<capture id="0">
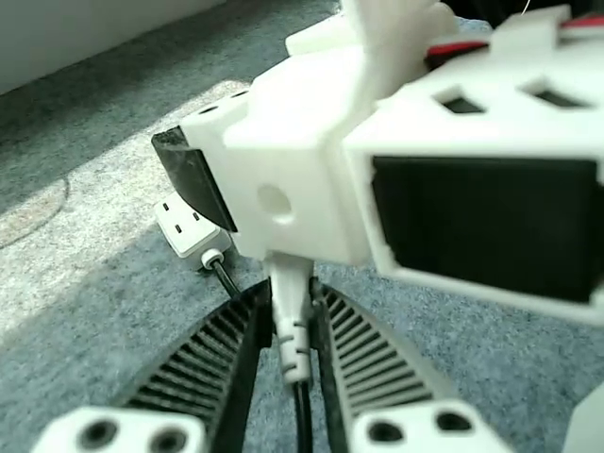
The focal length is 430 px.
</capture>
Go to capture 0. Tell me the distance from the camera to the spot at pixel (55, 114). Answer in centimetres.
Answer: 42.9
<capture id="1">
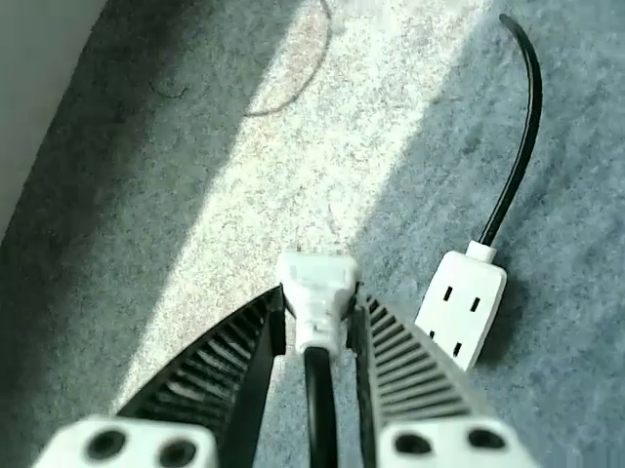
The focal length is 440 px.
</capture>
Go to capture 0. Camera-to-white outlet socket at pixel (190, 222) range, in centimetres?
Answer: 26.5
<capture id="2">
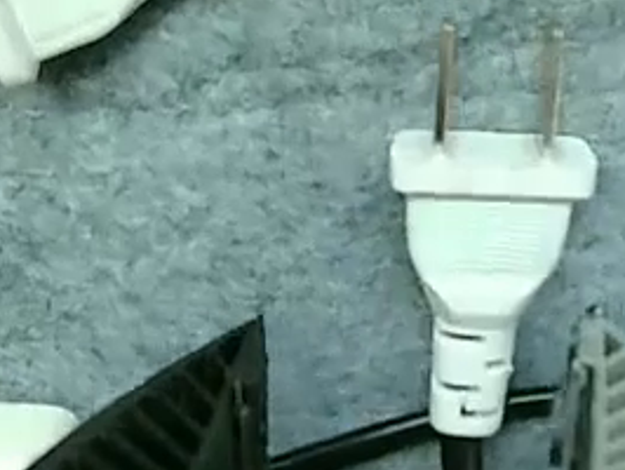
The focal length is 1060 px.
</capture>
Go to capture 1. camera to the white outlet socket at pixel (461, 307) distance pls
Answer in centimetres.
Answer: 19.4
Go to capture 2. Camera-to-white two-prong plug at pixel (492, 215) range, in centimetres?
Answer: 12.7
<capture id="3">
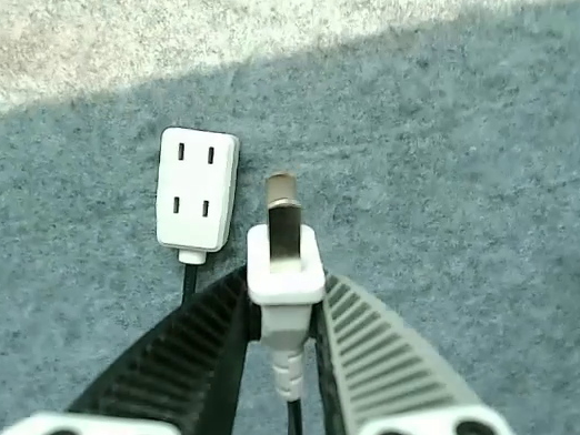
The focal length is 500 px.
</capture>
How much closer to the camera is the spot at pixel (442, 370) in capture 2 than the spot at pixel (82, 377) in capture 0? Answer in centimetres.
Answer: 7.9
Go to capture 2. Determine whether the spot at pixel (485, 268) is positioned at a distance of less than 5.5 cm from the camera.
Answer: Nope
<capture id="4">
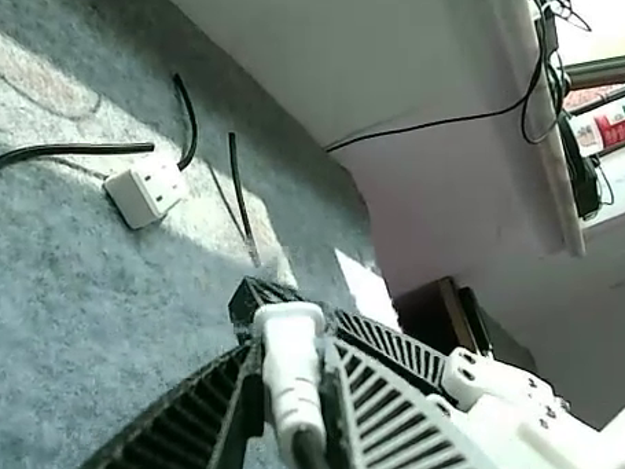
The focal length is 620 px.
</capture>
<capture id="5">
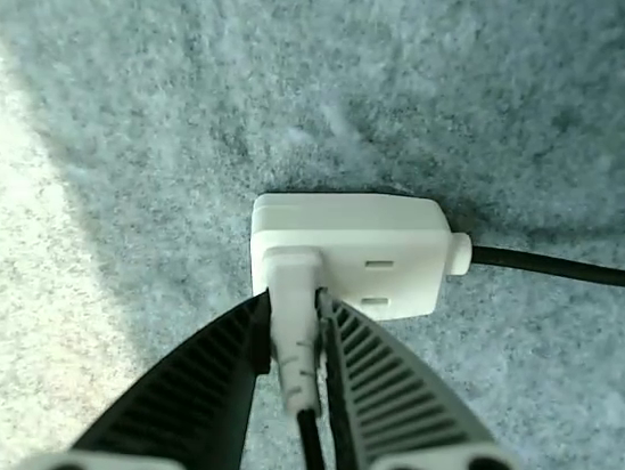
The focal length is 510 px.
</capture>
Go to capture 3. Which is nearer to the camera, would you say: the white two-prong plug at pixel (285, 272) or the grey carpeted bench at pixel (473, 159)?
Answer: white two-prong plug
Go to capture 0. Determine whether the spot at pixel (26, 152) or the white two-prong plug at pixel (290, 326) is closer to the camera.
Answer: white two-prong plug at pixel (290, 326)
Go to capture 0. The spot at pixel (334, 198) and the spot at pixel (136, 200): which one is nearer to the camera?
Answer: spot at pixel (334, 198)
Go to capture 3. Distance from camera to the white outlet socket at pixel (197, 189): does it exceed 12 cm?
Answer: Yep
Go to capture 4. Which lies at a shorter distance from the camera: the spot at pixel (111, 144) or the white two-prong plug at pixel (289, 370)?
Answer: white two-prong plug at pixel (289, 370)
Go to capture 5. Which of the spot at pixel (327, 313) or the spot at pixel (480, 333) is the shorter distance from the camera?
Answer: spot at pixel (327, 313)
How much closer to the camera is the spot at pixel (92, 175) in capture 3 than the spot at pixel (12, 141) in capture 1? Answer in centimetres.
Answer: 11.1
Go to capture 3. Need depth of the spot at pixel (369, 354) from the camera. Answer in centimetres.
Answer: 9.5
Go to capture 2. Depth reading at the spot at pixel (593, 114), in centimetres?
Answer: 13.1
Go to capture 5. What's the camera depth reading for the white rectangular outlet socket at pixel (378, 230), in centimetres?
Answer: 12.5
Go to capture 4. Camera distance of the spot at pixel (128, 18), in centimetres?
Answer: 39.9
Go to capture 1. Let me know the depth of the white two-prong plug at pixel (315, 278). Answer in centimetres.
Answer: 12.9
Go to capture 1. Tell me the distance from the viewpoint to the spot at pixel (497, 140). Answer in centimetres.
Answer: 21.4
